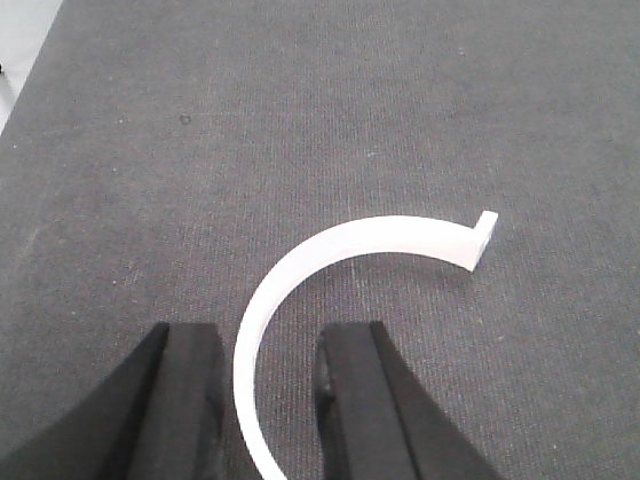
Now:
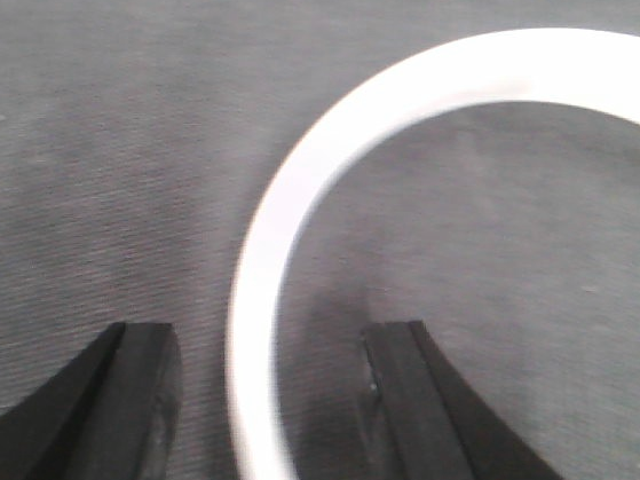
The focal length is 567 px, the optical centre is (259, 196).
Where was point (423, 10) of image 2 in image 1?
[328, 212]
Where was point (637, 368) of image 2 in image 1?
[445, 378]
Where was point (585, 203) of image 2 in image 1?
[414, 299]
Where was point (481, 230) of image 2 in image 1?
[361, 316]
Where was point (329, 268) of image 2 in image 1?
[285, 340]
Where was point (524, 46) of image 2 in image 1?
[367, 225]
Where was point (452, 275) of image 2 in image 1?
hidden
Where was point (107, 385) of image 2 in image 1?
on the gripper
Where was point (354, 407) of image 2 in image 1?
[301, 407]
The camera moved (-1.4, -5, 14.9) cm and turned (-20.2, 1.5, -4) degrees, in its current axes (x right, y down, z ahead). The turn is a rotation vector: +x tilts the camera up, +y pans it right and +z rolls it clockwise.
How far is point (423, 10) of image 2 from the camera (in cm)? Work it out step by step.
In image 1: (328, 212)
Lens distortion: small
Without the rotation = (328, 212) rotated by (20.2, -1.5, 4) degrees = (322, 10)
Parallax in x = 322 - 423 = -101 px
Pixels from centre = 322 - 259 = 63 px
Depth = (focal length · move right - pixels from centre · move ahead) / parallax = (567 · (-1.4) - 63 · 14.9) / (-101) = (-793.8 - 938.7) / (-101) = -1732.5 / (-101) = 17.2 cm
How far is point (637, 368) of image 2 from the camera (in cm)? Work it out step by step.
In image 1: (445, 378)
Lens distortion: small
Without the rotation = (445, 378) rotated by (20.2, -1.5, 4) degrees = (414, 183)
Parallax in x = 414 - 637 = -223 px
Pixels from centre = 414 - 259 = 155 px
Depth = (focal length · move right - pixels from centre · move ahead) / parallax = (567 · (-1.4) - 155 · 14.9) / (-223) = (-793.8 - 2309.5) / (-223) = -3103.3 / (-223) = 13.9 cm
